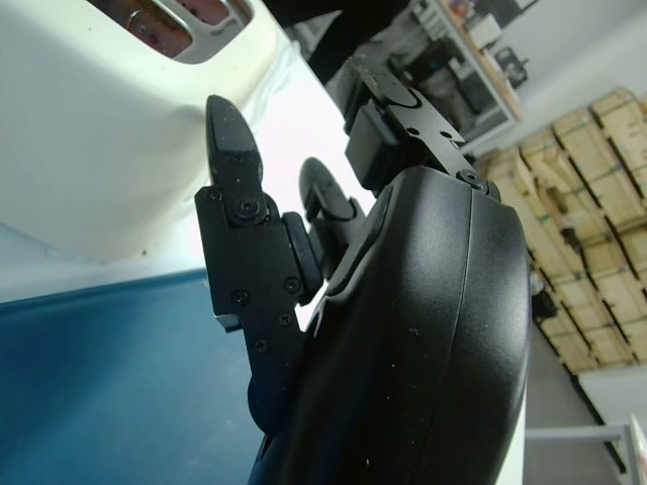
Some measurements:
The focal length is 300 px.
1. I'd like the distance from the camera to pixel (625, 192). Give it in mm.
2182 mm
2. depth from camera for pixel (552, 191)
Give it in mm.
2419 mm
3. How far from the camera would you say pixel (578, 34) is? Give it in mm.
2366 mm
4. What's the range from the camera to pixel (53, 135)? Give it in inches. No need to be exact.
5 in
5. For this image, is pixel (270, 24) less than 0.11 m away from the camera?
No
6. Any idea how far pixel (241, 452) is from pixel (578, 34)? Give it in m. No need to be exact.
3.54 m
